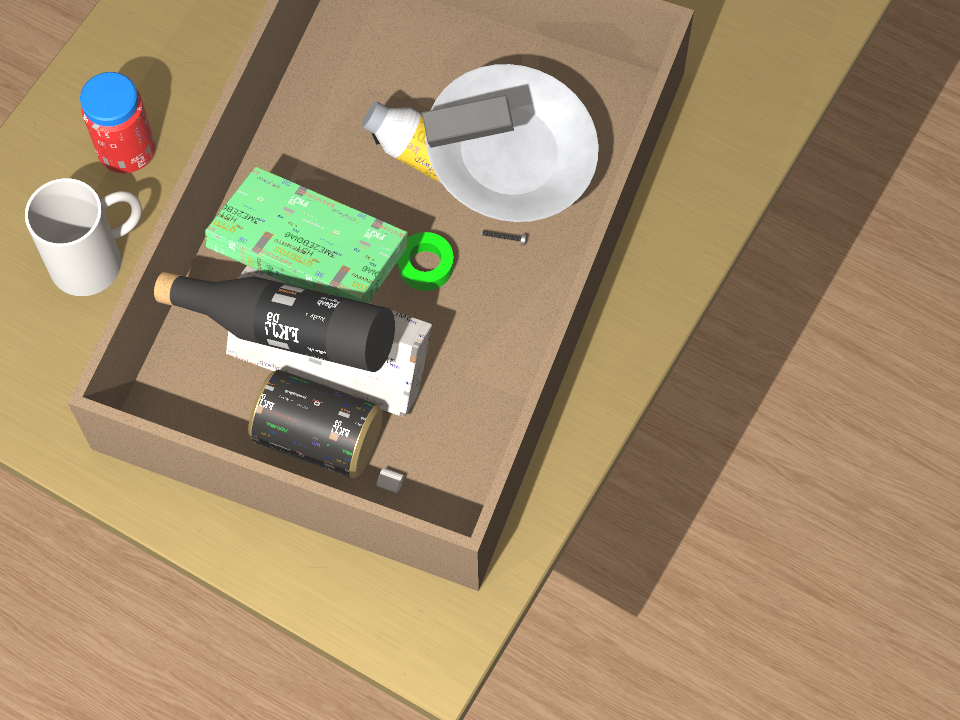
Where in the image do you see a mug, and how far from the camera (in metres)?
(68, 222), 2.015 metres

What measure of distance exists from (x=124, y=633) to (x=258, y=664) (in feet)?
0.630

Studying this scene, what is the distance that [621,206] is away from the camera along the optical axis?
196.4 centimetres

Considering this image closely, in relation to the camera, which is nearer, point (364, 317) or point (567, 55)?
point (364, 317)

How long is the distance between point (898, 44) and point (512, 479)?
61.49 inches

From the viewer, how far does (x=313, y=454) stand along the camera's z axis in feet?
6.200

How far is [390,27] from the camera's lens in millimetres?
2134

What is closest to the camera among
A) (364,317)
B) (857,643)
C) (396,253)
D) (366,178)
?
(364,317)

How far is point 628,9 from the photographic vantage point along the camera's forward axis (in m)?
2.025

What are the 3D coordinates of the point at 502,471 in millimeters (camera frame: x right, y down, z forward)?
(20, 100, 1812)

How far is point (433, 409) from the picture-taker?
196.2 cm

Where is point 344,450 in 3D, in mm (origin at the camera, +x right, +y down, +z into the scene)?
(-126, 84, 1877)

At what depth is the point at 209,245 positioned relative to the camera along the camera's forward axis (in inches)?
76.17

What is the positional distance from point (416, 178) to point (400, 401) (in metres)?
0.262

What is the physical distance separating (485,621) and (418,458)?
0.173m

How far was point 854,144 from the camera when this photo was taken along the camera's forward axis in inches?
121.40

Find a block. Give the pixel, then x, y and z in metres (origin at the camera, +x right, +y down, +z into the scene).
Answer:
(467, 121), at (-0.012, -0.230, 1.948)

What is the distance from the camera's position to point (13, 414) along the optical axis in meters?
1.967

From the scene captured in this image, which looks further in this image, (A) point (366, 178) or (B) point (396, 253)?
(A) point (366, 178)
